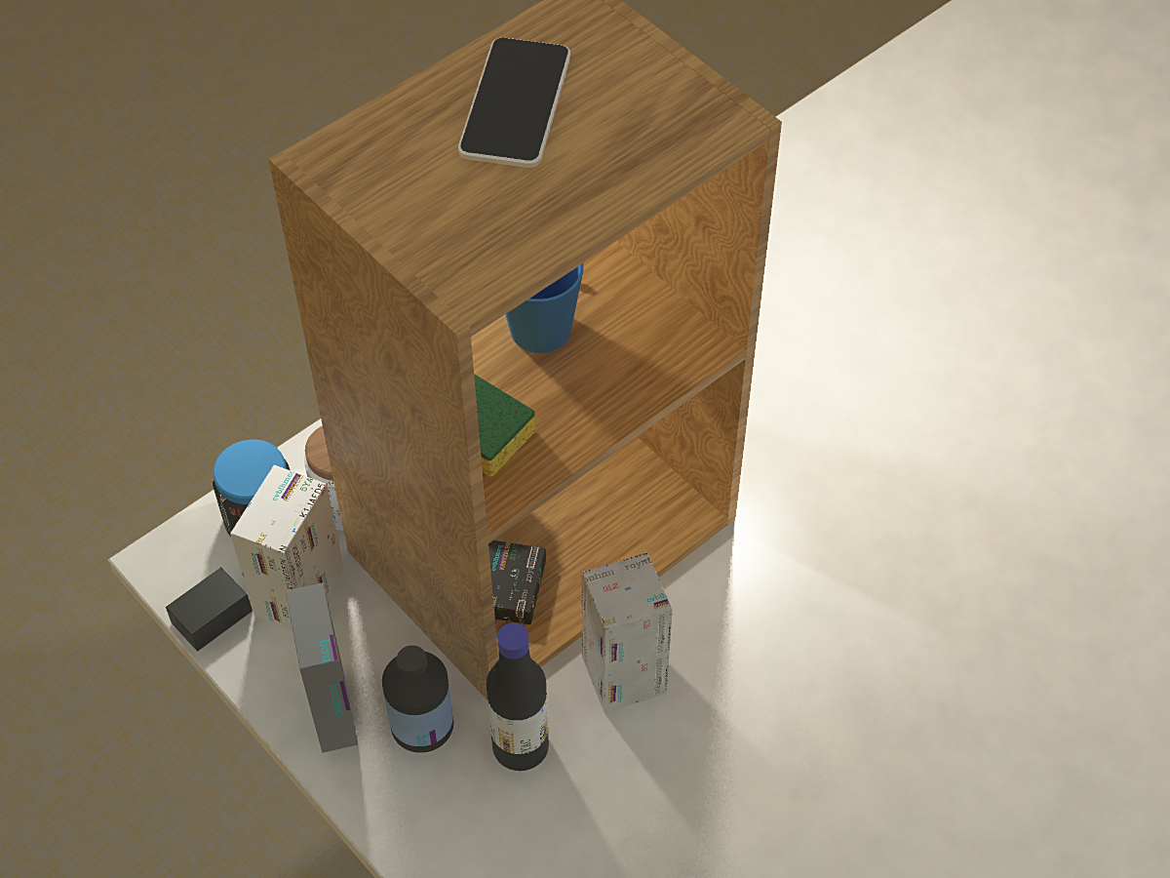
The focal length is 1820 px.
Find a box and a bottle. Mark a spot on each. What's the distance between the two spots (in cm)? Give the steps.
Box: pixel (516, 579), depth ≈ 200.5 cm
Bottle: pixel (517, 702), depth ≈ 179.8 cm
Difference in the image plane ≈ 10.5 cm
Depth difference = 200.5 − 179.8 = 20.7 cm
Total distance = √(difference in the image plane² + depth difference²) = √(10.5² + 20.7²) = 23.2 cm
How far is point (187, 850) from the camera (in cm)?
256.9
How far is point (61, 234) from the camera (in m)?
3.250
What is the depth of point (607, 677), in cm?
189.1
